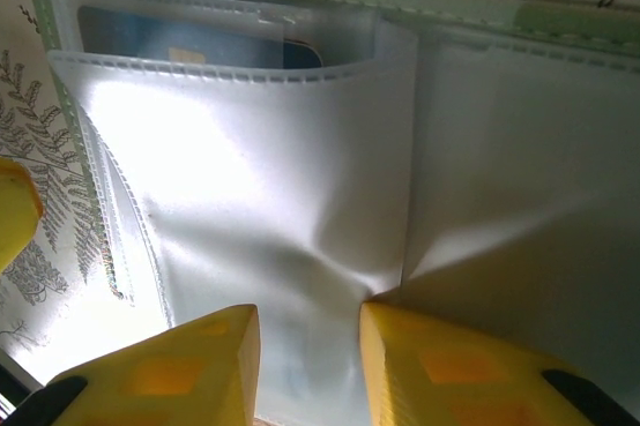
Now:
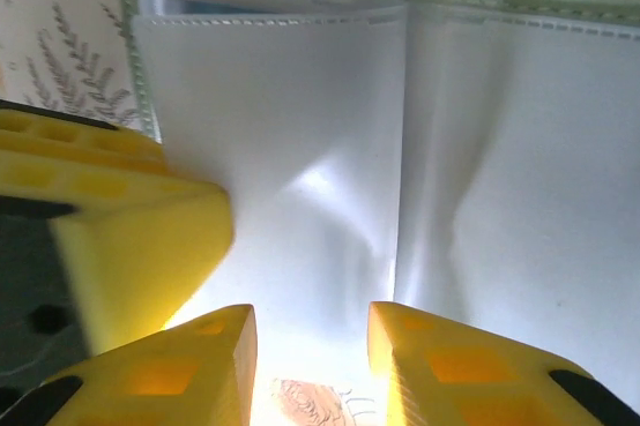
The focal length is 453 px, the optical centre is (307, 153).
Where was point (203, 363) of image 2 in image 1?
on the gripper
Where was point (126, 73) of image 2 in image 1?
[53, 88]
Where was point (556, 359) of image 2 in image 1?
on the gripper
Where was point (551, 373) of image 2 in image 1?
on the gripper
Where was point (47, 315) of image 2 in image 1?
moved
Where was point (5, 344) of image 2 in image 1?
out of view
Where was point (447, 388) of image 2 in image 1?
on the gripper
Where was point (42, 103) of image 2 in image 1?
out of view
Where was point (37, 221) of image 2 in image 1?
moved
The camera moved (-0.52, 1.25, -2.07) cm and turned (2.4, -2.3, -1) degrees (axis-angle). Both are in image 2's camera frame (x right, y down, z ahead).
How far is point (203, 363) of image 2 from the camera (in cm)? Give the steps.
Match in image 1: it moves with the camera, so can't triangulate
Estimated depth: about 6.8 cm
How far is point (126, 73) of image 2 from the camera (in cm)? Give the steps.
Match in image 1: (53, 88)
Lens distortion: small
Corrected for the turn = (53, 88) rotated by (-2.4, 2.3, 1) degrees = (79, 104)
Shift in x = 79 - 126 = -47 px
Pixels from centre = 79 - 307 = -228 px
Depth = (focal length * move right - pixels from centre * move ahead) / shift = (453 * (-0.52) - (-228) * (-2.07)) / (-47) = (-235.56 - 471.96) / (-47) = -707.52 / (-47) = 15.1 cm
